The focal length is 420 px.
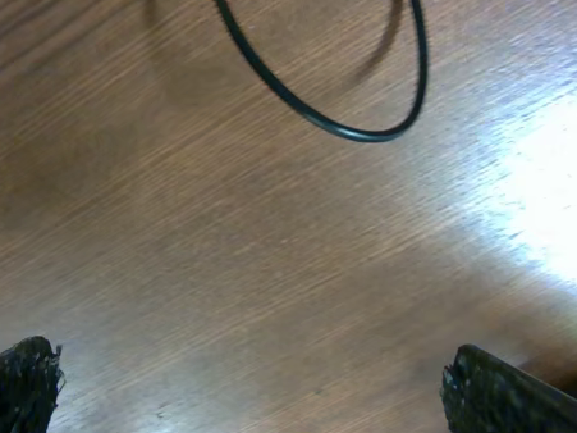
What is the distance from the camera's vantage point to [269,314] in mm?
238

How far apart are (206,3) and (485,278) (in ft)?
0.674

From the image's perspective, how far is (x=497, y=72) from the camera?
0.209m

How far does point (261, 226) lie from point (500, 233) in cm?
12.9

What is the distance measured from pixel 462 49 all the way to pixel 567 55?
5.1 centimetres

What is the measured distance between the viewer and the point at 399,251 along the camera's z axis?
0.760 feet

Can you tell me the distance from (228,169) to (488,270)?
0.153 meters

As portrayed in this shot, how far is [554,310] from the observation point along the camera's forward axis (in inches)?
9.68

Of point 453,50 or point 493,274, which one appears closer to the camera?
point 453,50

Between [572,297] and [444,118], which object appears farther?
[572,297]

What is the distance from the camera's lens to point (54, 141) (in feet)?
0.676

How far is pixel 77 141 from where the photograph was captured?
0.207 metres

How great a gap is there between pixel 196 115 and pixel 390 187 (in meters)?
0.107

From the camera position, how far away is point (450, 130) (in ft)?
0.707

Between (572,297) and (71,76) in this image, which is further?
(572,297)

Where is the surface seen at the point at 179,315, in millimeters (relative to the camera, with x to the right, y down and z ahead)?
(-63, 57, 235)

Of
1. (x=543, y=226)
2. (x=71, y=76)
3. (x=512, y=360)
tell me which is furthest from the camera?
(x=512, y=360)

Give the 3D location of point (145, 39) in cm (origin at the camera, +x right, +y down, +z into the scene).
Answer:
(-7.0, -8.7, 19.6)

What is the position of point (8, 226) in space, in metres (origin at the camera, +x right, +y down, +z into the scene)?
(-0.155, 0.005, 0.216)

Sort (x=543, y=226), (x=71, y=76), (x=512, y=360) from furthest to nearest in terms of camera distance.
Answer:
1. (x=512, y=360)
2. (x=543, y=226)
3. (x=71, y=76)

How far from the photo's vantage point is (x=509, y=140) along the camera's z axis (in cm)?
21.8

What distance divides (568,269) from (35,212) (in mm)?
294

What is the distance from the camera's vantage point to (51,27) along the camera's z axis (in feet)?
0.631
